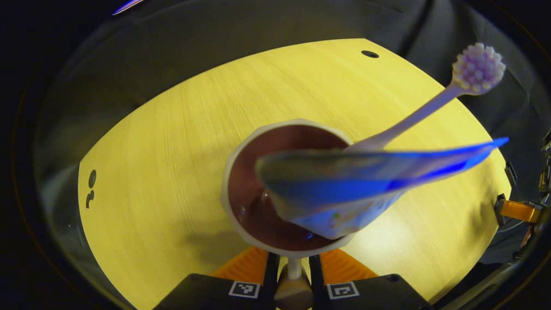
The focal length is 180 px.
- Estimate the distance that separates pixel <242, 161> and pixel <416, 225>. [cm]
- 24.5 centimeters
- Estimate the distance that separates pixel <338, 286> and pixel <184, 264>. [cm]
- 21.9 centimeters
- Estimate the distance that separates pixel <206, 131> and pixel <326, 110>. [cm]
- 20.2 centimeters
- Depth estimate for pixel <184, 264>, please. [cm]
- 17.1 centimeters
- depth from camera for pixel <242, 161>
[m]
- 0.096 meters
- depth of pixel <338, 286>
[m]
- 0.056 meters
